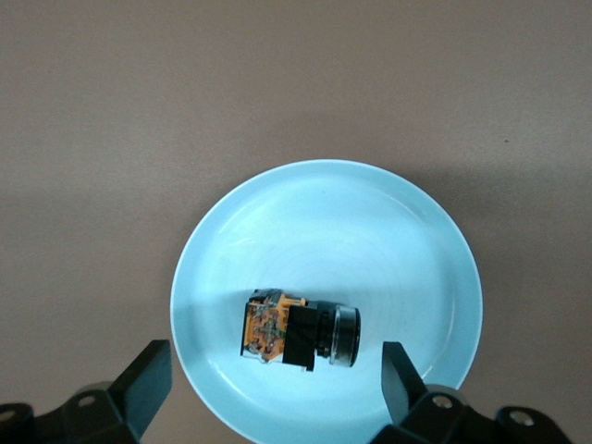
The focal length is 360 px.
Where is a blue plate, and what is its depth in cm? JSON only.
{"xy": [342, 231], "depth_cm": 22.1}
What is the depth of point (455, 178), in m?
0.22
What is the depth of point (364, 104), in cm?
21.7
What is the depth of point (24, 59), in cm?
21.5
